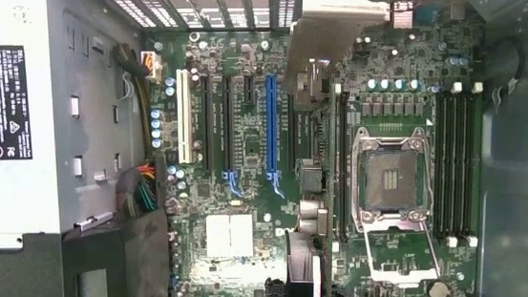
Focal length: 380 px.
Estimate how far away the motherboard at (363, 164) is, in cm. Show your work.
True size: about 30.3 cm
Edges: (167, 170), (478, 162)
Size in pixels = sqrt((478 - 167)^2 + (170 - 162)^2) = 311 px
Distance = focal length * true size / size in pixels = 380 * 30.3 / 311 = 37.0 cm
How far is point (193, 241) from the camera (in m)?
0.37
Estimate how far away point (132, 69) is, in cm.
29.6
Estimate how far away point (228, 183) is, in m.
0.36
